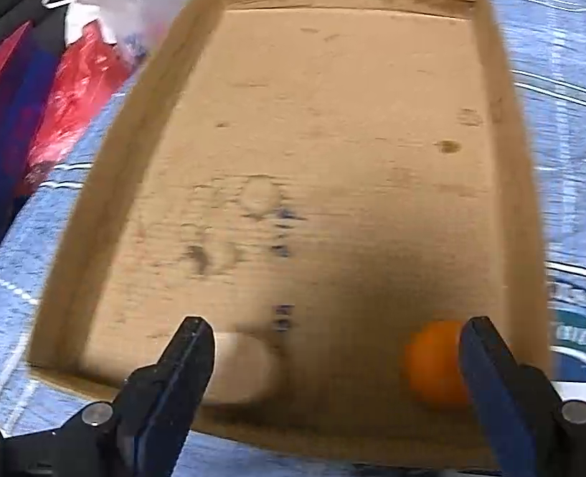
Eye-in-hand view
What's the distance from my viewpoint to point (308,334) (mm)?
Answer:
183 mm, roughly.
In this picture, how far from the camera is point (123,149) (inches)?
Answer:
8.7 in, roughly.
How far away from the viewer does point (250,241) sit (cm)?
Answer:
The depth is 20.8 cm.
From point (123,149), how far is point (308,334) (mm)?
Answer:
137 mm or so.
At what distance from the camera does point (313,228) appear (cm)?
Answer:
Estimated at 20.7 cm.
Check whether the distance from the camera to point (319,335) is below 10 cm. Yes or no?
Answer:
No
